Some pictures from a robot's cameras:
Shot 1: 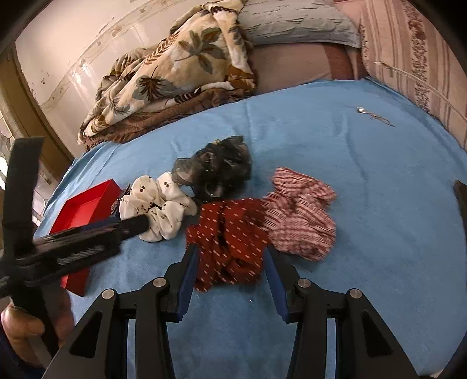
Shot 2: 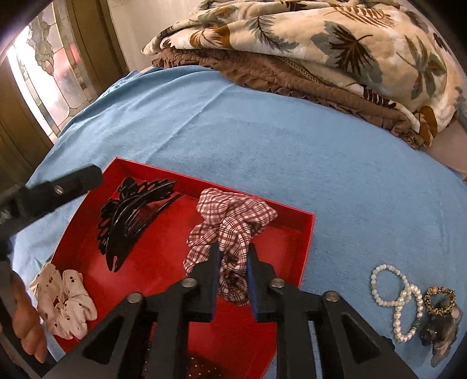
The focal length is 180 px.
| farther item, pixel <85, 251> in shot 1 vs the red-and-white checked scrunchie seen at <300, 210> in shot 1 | the red-and-white checked scrunchie seen at <300, 210> in shot 1 |
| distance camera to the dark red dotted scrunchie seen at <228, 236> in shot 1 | 5.8 inches |
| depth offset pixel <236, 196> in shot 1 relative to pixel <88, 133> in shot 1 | -13.5 inches |
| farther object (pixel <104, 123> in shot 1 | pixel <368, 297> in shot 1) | pixel <104, 123> in shot 1 |
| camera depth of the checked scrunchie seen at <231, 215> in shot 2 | 5.0 inches |
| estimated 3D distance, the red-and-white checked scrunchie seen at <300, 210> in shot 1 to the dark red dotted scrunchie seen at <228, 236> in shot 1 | 2.6 inches |
